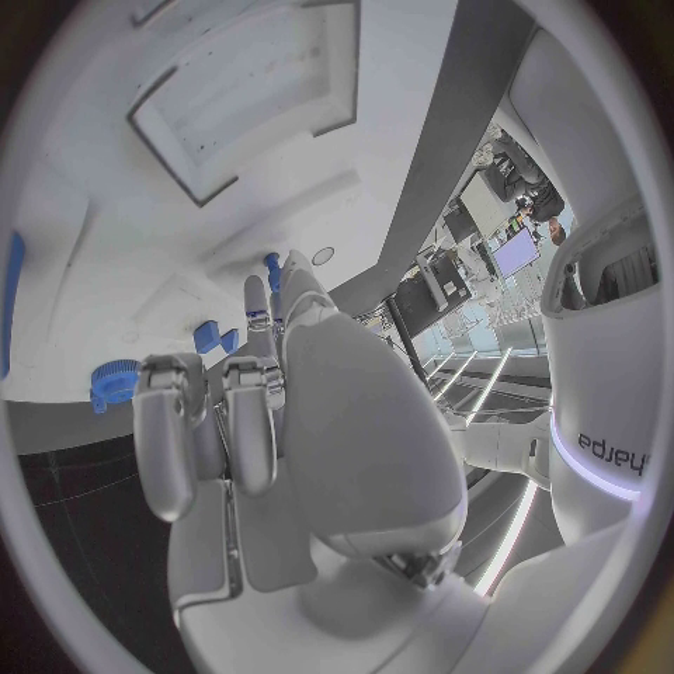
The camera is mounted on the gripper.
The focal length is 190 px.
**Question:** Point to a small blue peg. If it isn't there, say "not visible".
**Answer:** (270, 266)

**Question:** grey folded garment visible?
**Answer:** No

